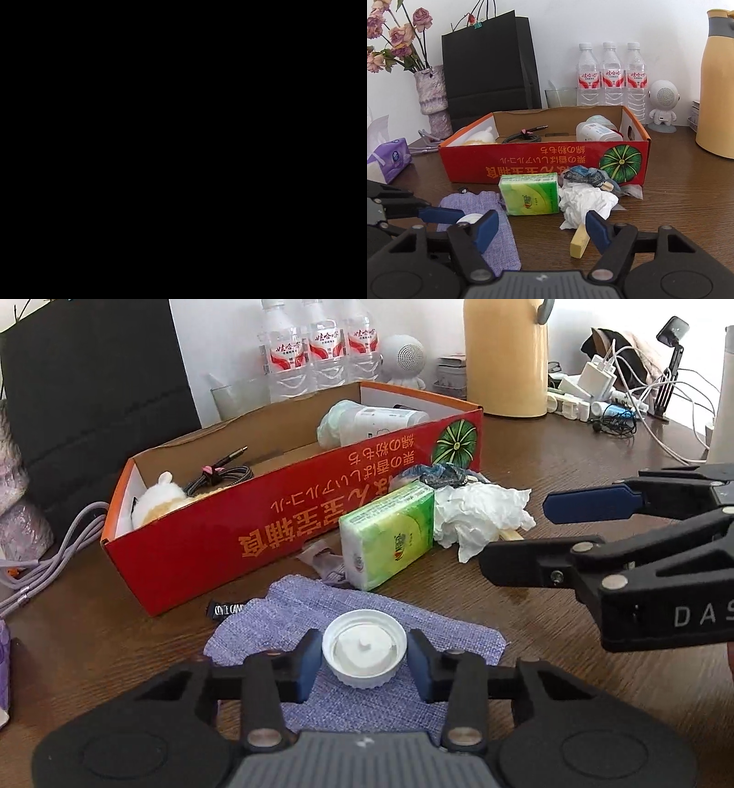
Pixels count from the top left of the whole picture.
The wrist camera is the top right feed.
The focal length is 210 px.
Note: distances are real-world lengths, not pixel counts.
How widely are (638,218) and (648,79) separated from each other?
0.429 m

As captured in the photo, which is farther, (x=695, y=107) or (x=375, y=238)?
(x=695, y=107)

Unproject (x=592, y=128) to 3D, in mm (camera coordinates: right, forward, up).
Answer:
(66, 321, 33)

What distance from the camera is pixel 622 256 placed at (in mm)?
64

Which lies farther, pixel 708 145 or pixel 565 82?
pixel 565 82

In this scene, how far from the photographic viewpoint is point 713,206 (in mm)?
206

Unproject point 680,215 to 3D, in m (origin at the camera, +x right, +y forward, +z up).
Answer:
(0.160, 0.207, -0.077)

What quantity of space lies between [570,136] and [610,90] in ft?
0.522

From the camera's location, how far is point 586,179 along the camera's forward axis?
239mm

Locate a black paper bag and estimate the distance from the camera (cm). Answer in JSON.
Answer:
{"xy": [489, 67], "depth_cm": 48.3}

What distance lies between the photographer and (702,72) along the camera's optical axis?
0.335 meters

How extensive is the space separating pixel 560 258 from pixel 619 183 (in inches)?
5.64

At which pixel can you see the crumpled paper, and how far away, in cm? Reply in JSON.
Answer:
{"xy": [586, 201], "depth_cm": 20.9}

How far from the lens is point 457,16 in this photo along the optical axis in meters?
0.537

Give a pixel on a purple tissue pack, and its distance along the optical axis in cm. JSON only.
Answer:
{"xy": [386, 159], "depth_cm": 34.6}

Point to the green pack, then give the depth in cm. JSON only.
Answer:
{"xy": [529, 195], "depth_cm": 22.9}

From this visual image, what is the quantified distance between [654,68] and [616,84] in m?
0.138

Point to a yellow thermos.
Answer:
(727, 90)

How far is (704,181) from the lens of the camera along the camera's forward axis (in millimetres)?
262

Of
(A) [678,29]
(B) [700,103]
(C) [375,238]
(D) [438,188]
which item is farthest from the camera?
(A) [678,29]

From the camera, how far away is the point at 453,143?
1.148 ft

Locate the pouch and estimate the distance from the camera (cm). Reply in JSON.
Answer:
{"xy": [503, 246], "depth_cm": 19.0}

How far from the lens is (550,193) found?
227mm
